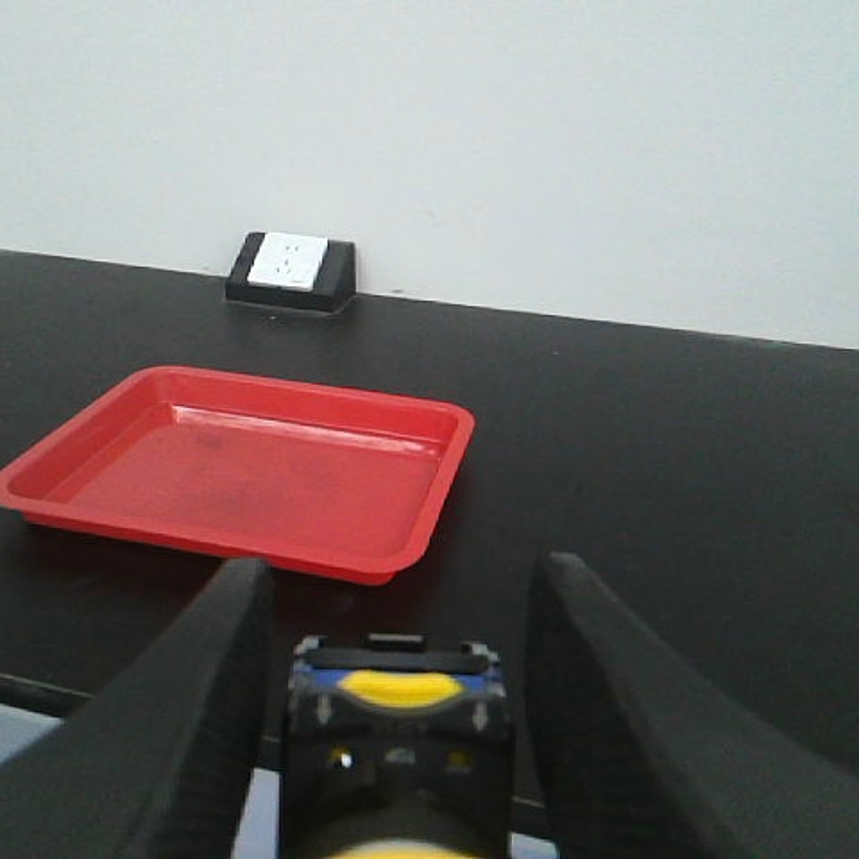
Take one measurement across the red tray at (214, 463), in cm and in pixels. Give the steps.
Actual size ≈ 32.8 cm
Edge pixels: (46, 438), (443, 499)
Size in pixels = √((443 − 46)² + (499 − 438)²) = 402 px
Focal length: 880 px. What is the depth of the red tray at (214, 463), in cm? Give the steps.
Depth = focal length × actual size ÷ size in pixels = 880 × 32.8 ÷ 402 = 71.8 cm
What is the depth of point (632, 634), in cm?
9.5
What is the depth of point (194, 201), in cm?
119.6
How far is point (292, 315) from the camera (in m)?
1.092
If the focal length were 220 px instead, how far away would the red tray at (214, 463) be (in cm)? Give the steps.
Depth = focal length × actual size ÷ size in pixels = 220 × 32.8 ÷ 402 = 18.0 cm
